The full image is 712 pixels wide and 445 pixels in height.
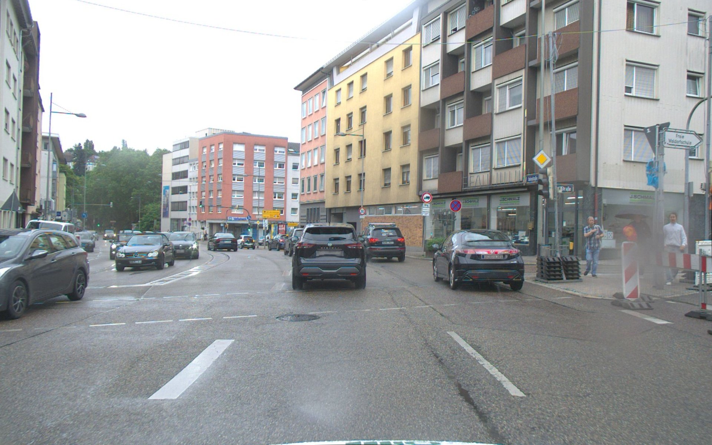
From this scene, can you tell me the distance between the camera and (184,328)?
9.04 m

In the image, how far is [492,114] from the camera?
33.7 m

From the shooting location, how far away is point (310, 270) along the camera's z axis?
13776 mm

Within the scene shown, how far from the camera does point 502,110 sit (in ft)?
108

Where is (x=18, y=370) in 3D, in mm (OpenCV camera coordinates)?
(-3690, 1553, 6443)

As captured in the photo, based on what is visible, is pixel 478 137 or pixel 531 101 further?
pixel 478 137

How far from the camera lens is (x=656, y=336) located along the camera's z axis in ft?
27.0

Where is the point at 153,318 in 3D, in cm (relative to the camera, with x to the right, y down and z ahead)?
(-349, 159, 1002)

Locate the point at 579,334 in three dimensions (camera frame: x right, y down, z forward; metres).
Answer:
(3.08, 1.56, 8.49)

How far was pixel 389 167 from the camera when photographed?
153ft

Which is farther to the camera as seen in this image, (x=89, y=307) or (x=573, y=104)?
(x=573, y=104)

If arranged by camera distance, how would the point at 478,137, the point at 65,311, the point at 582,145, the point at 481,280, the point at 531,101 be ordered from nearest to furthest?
the point at 65,311 < the point at 481,280 < the point at 582,145 < the point at 531,101 < the point at 478,137

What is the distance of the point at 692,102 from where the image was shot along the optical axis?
29.7m

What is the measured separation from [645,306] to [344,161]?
46.1 meters

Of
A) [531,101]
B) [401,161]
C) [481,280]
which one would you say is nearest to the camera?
[481,280]

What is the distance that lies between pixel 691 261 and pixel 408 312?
502cm

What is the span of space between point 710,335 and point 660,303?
11.1ft

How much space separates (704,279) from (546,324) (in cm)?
301

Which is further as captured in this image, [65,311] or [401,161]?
[401,161]

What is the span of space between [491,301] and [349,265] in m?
3.42

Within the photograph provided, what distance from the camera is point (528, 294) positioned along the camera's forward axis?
13.6m

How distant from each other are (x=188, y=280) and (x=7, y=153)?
27949 millimetres

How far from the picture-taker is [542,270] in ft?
54.8
